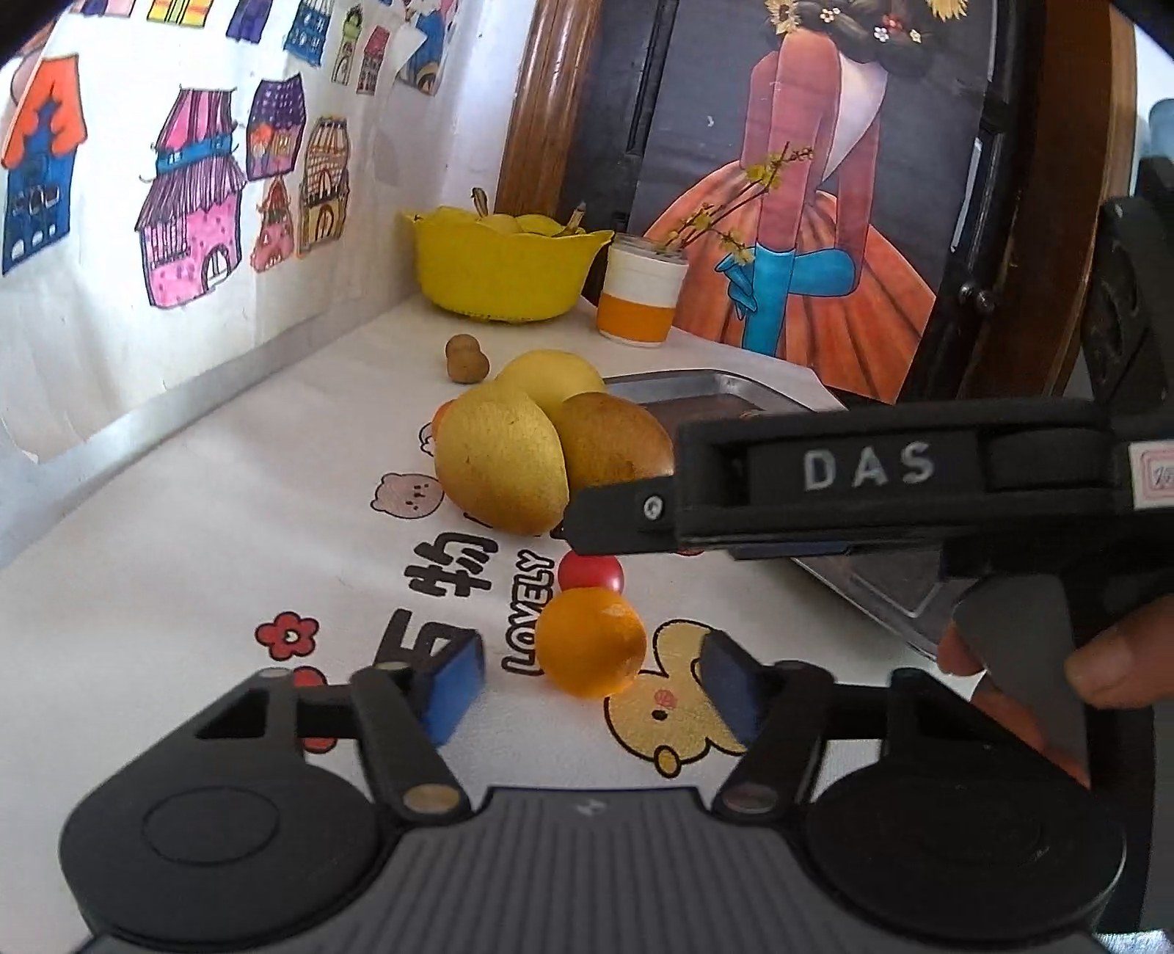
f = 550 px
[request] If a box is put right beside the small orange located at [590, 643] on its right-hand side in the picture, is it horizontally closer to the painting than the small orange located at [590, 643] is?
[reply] yes
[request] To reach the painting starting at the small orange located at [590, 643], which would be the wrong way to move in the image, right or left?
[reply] left
